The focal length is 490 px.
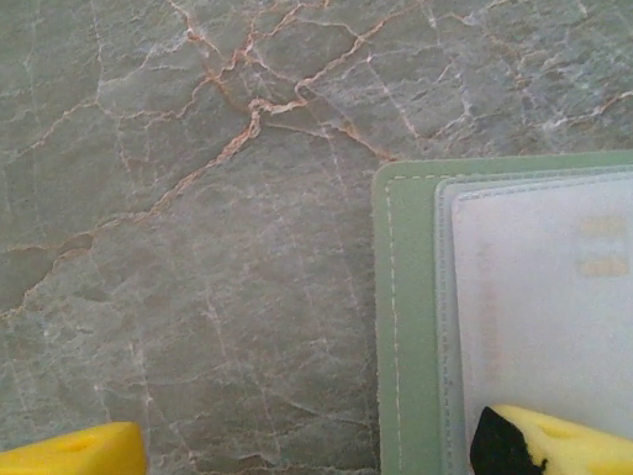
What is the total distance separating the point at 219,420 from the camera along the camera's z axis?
11.2 centimetres

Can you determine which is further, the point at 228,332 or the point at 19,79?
the point at 19,79

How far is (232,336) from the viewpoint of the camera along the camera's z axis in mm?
114

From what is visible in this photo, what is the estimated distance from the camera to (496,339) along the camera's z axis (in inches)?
3.87

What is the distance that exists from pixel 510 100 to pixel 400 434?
7.6 centimetres

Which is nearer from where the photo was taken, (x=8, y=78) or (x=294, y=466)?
(x=294, y=466)

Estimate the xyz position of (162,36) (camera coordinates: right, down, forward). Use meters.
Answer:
(-0.041, -0.053, 0.129)

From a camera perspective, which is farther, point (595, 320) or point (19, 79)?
point (19, 79)

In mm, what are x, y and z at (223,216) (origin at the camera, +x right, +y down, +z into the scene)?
(-23, -5, 118)

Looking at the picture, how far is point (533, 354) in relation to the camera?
0.097 metres

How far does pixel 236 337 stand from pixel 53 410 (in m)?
0.053

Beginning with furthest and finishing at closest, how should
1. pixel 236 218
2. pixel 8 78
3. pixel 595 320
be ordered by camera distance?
1. pixel 8 78
2. pixel 236 218
3. pixel 595 320

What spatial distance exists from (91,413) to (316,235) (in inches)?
2.85

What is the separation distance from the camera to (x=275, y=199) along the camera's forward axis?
0.382 feet

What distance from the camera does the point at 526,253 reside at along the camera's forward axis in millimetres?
99

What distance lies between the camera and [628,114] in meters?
0.103

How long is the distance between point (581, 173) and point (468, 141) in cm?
2.4

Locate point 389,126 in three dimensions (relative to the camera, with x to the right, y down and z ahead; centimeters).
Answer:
(1.7, -2.6, 11.3)

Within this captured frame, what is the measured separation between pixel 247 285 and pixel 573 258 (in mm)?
70

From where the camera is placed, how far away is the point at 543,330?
96 millimetres

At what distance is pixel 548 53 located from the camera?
0.108 m

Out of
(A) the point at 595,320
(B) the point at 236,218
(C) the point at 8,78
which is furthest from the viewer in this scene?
(C) the point at 8,78
